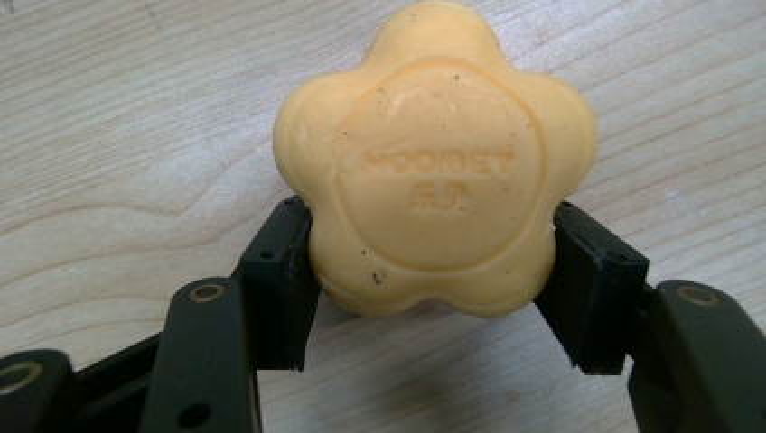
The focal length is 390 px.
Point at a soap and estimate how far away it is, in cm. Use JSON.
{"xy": [434, 141], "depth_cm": 6.3}
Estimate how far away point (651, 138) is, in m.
0.103
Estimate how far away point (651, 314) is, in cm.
6.6
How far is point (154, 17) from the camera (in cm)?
10.4
